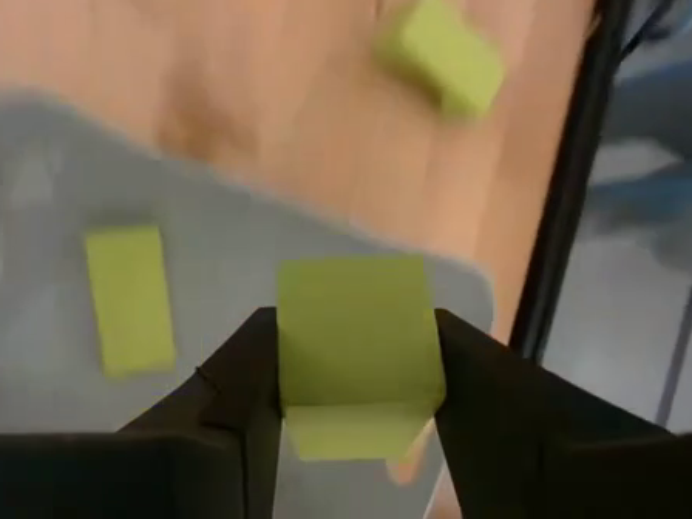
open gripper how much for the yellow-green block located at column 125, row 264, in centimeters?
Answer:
Approx. 2.9cm
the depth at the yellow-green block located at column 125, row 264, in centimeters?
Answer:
Approx. 20.2cm
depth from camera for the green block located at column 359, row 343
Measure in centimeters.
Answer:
Approx. 9.3cm
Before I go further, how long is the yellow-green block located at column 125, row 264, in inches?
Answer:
Approx. 2.4in
